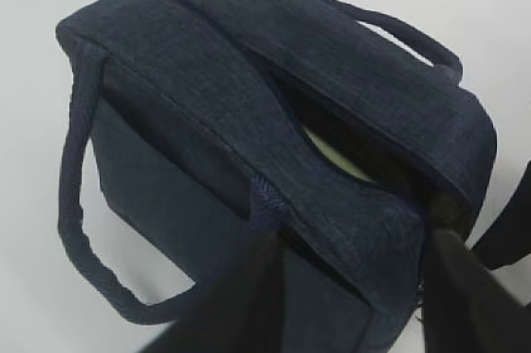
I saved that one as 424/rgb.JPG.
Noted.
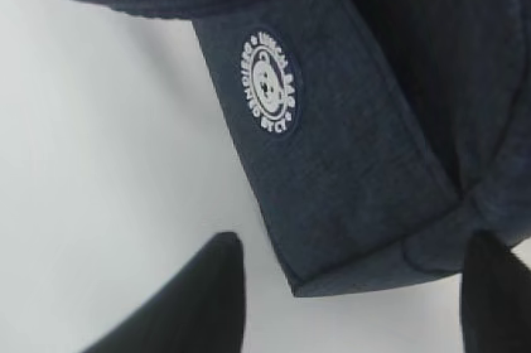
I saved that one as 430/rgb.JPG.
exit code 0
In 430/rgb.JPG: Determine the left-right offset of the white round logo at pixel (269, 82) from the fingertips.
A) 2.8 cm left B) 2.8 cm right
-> A
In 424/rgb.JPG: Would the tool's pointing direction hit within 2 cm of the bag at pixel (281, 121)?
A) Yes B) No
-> B
